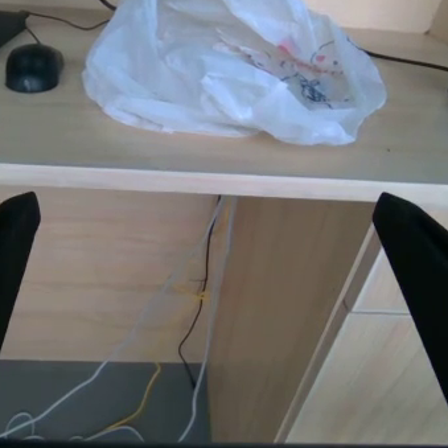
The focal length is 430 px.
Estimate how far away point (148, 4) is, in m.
0.387
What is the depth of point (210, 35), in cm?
54.0
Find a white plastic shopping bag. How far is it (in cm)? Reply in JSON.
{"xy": [217, 57], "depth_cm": 30.4}
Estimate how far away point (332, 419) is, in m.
0.538
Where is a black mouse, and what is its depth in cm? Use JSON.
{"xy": [32, 68], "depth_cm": 41.4}
